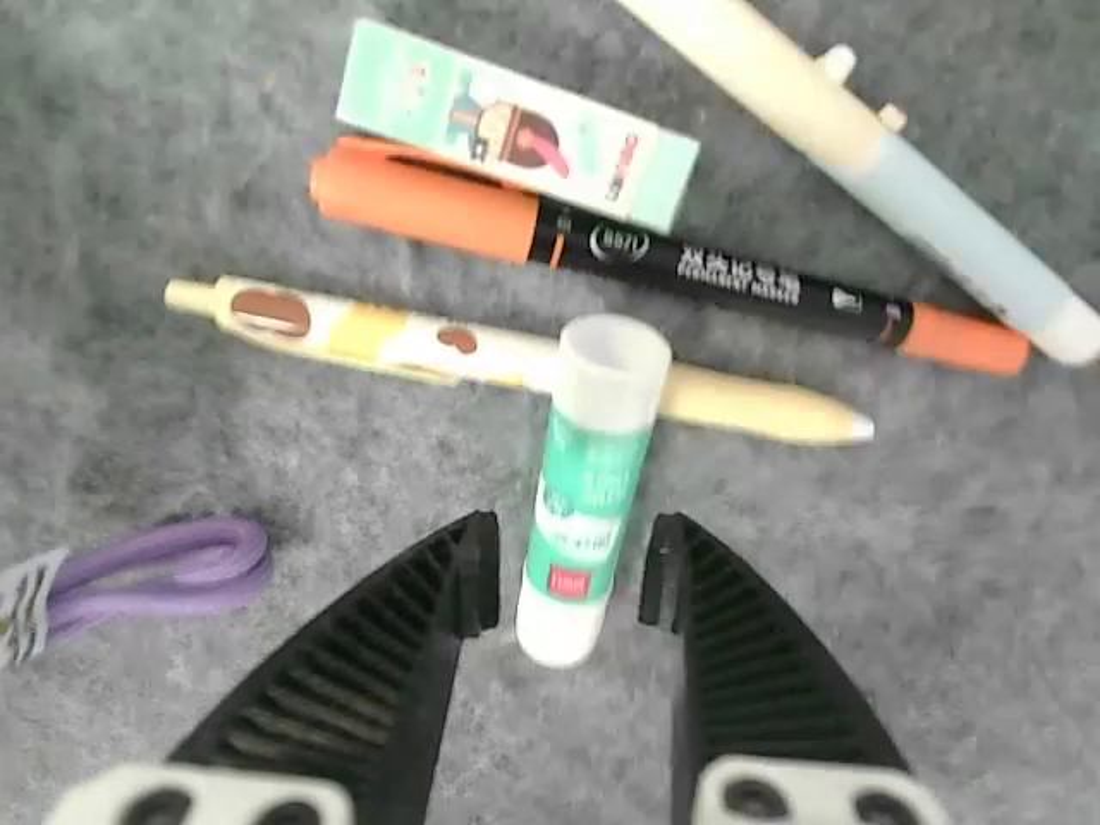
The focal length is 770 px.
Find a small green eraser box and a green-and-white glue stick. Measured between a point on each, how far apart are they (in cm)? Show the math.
Small green eraser box: pixel (518, 103), depth ~ 13.2 cm
Green-and-white glue stick: pixel (588, 490), depth ~ 14.8 cm
Gap across the image ~ 6.8 cm
Depth gap = 14.8 - 13.2 = 1.6 cm
Straight-line distance = sqrt(gap across the image**2 + depth gap**2) = sqrt(6.8**2 + 1.6**2) = 7.0 cm
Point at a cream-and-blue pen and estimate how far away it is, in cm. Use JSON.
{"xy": [860, 145], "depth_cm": 13.7}
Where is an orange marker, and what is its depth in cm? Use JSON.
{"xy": [688, 258], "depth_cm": 15.0}
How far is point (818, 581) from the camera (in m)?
0.186
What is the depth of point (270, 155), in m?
0.148
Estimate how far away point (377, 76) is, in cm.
13.1
